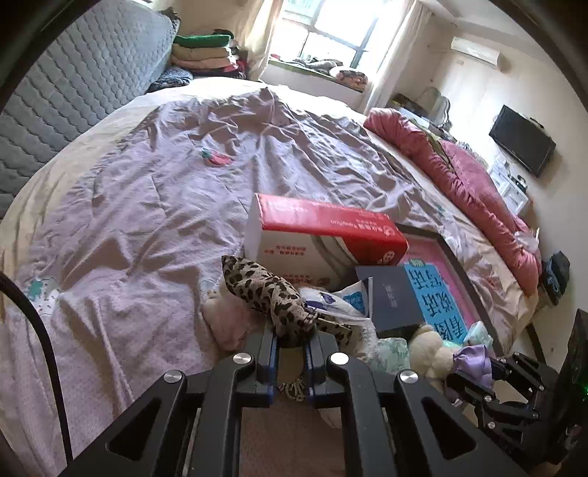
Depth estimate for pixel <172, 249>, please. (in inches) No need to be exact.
From the lens, pixel <172, 249> is about 9 in away.

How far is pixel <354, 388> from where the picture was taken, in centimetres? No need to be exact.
The distance between the lens and pixel <354, 388> is 6 cm.

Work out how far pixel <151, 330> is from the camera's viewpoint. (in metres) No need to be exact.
Pixel <151, 330> sits 0.16 m from the camera.

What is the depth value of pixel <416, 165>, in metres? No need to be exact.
From where the picture was taken, pixel <416, 165> is about 0.92 m away.

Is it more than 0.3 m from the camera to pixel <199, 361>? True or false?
false

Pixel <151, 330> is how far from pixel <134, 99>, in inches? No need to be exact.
Measured in 3D, the distance from pixel <134, 99> to pixel <151, 330> is 38 in.

